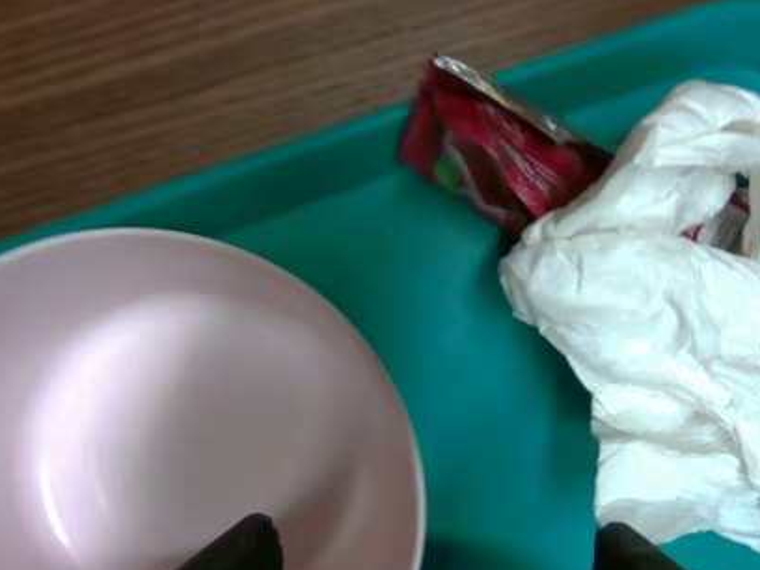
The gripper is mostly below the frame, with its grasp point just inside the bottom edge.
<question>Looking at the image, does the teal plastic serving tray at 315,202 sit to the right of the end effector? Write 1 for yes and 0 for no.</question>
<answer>0</answer>
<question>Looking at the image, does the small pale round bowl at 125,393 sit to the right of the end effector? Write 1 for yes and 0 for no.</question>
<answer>0</answer>
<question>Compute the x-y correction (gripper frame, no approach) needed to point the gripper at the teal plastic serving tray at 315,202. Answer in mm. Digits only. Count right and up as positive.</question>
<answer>-35, 29</answer>
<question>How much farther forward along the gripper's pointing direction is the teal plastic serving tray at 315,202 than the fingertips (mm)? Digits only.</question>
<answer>102</answer>
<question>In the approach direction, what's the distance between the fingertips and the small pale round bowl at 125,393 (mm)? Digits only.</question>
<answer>66</answer>
